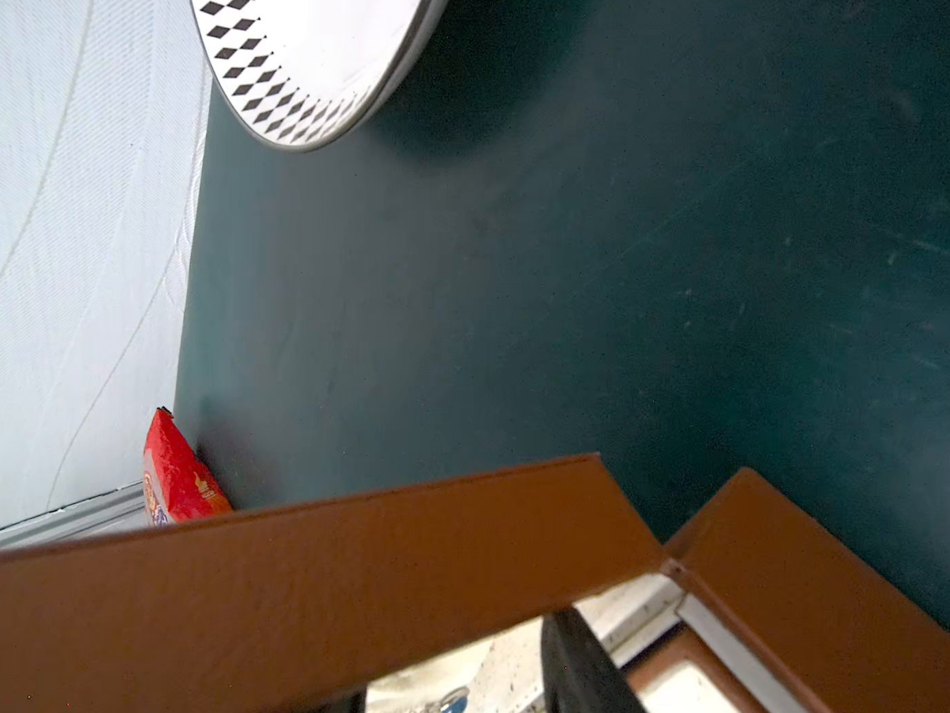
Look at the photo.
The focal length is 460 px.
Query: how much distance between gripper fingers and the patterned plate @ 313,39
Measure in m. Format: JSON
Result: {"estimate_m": 0.258}
